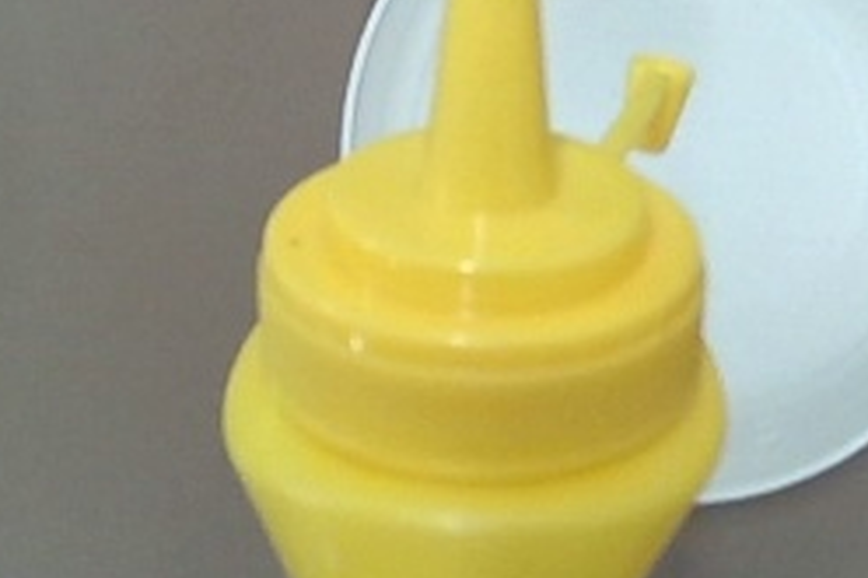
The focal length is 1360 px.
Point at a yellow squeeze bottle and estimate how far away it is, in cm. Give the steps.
Location: (474, 418)
Edges: (242, 348), (675, 529)
Size in pixels = sqrt((675 - 242)**2 + (529 - 348)**2) = 469 px
Physical size ~ 4.1 cm
Distance from the camera = focal length * physical size / size in pixels = 1360 * 4.1 / 469 = 11.9 cm
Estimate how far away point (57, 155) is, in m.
0.48
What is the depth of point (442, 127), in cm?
11.5
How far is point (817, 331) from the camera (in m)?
0.40
